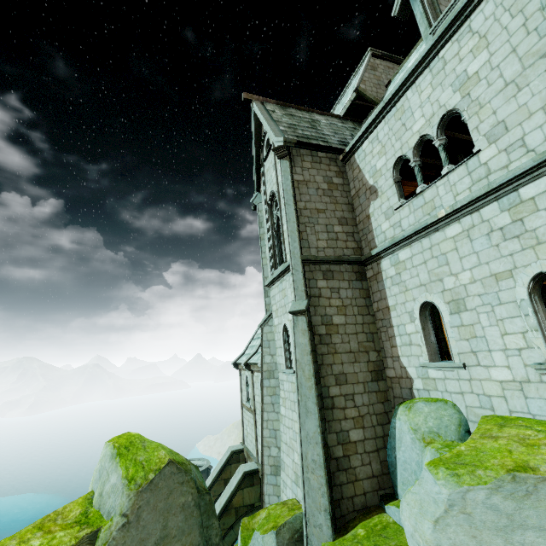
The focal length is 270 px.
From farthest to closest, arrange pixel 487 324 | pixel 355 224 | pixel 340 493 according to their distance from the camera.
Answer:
pixel 355 224 → pixel 340 493 → pixel 487 324

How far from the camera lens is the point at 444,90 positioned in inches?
324

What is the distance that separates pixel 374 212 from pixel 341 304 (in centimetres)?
399

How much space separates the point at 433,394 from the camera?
332 inches

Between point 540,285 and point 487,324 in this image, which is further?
point 487,324

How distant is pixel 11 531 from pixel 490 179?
107 meters

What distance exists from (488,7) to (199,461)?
178 ft

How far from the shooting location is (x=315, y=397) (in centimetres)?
877

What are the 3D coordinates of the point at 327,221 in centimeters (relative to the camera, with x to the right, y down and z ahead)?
(233, -222, 1173)

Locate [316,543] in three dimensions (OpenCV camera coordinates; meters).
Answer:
(1.23, 7.61, 7.67)

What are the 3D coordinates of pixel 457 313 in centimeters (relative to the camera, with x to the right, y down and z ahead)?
(525, 115, 776)

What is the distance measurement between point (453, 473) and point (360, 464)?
191 inches

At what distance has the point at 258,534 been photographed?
833cm

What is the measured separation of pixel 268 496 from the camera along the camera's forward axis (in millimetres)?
11719

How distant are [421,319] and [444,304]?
3.40 ft

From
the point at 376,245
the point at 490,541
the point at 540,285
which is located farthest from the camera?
the point at 376,245

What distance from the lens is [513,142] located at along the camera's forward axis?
6.49 meters

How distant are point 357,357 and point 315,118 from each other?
1344 cm

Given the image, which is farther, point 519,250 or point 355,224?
point 355,224

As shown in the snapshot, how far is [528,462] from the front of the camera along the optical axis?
15.3 ft

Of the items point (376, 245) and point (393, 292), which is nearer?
point (393, 292)

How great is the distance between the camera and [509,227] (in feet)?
21.5

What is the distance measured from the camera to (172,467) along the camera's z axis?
559 centimetres
